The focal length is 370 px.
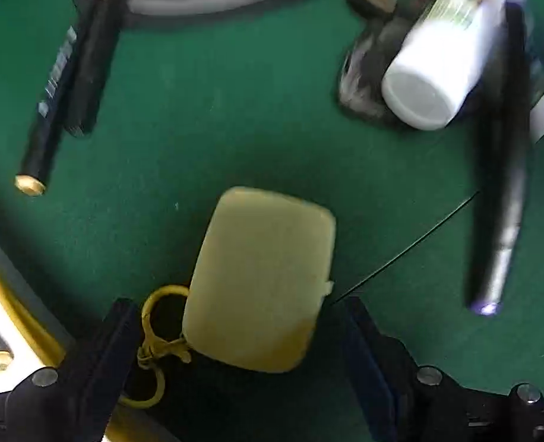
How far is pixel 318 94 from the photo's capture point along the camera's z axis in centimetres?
16.4

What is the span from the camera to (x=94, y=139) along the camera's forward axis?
0.164 meters

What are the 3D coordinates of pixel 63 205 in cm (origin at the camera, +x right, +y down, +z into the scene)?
(-9.9, -0.7, 15.4)

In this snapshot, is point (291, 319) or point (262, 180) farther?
point (262, 180)

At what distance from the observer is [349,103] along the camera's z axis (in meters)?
0.154

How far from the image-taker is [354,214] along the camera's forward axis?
0.485 feet

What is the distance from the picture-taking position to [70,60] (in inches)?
6.40

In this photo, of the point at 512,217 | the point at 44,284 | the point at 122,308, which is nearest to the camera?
the point at 122,308

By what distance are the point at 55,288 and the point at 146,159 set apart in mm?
73

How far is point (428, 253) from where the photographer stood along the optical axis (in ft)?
0.464

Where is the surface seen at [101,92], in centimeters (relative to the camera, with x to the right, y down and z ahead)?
(-9.0, -6.8, 17.1)

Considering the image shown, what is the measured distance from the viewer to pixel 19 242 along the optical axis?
0.150m

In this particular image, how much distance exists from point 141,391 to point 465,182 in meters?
0.165

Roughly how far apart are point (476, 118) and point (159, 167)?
155 millimetres

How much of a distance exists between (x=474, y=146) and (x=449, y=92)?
0.063 metres

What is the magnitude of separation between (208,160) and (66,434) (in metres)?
0.123

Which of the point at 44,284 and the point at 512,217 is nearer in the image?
the point at 512,217

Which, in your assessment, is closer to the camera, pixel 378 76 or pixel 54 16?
pixel 378 76

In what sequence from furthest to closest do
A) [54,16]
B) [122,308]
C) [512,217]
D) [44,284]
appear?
[54,16], [44,284], [512,217], [122,308]

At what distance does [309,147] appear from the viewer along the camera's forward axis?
6.18 inches

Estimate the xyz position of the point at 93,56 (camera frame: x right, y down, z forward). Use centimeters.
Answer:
(-9.5, -8.9, 16.7)

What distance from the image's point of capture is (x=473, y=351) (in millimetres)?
129
